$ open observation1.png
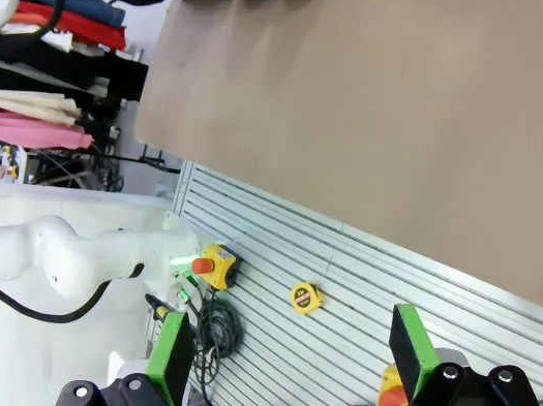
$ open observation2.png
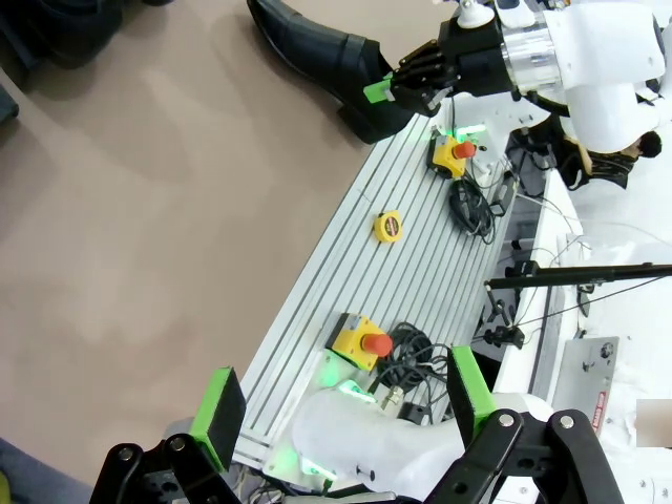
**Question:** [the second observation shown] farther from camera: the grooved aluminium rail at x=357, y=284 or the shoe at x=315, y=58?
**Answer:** The grooved aluminium rail.

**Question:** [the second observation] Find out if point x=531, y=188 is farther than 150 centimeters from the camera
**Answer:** Yes.

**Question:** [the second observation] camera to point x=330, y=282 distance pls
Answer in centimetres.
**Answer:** 67.6 centimeters.

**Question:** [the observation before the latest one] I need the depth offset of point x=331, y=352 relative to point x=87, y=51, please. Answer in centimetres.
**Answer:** -86.5 centimeters.

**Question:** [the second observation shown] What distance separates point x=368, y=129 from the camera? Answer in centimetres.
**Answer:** 50.4 centimeters.

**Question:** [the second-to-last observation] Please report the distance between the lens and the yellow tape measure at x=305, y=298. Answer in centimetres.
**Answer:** 70.9 centimeters.

